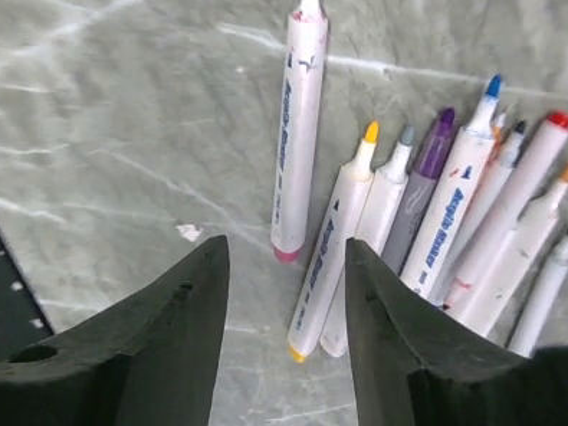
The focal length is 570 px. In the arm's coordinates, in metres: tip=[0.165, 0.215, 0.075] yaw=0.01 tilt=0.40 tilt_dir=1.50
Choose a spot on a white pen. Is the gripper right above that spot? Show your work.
White pen: at (547, 285)
Going straight down, the gripper lands at: (285, 153)
Error right in the picture ~ 0.107 m
Error up in the picture ~ -0.062 m
Picture right, in the arm's axes = (cos(yaw), sin(yaw)) = (cos(0.01), sin(0.01)) = (1.000, 0.010)
Picture up, in the arm's axes = (-sin(yaw), cos(yaw)) = (-0.010, 1.000)
Move = error right * picture right + error up * picture up = 0.107 * (1.000, 0.010) + (-0.062) * (-0.010, 1.000) = (0.108, -0.061) m
Target = tip + move = (0.165, 0.215) + (0.108, -0.061) = (0.273, 0.154) m
Length of the move = sqrt(0.108**2 + (-0.061)**2) = 0.124 m
Lined up (within 0.02 m)? 0.124 >= 0.02, so no
